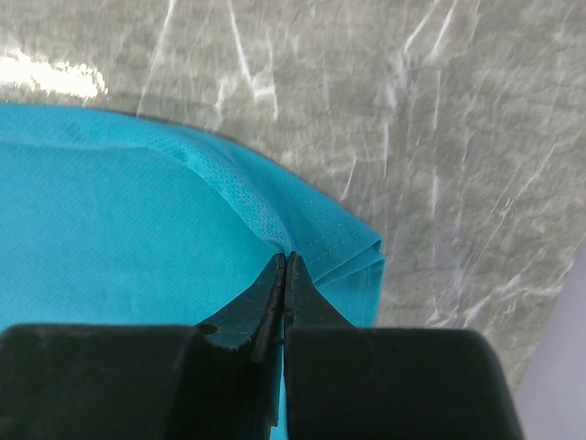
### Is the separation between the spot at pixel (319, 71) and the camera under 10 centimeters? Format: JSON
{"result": false}

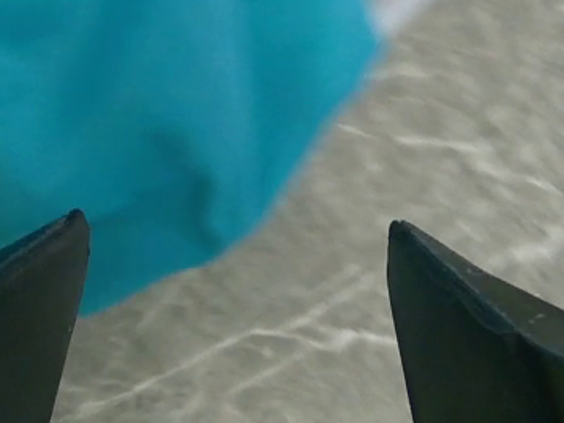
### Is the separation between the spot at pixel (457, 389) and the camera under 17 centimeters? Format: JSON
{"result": true}

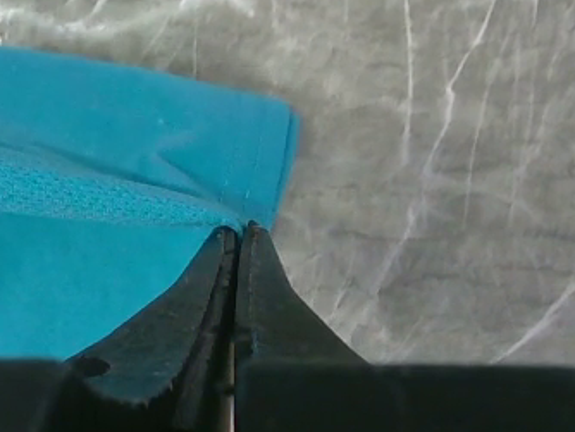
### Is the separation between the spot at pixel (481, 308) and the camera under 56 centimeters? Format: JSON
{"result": true}

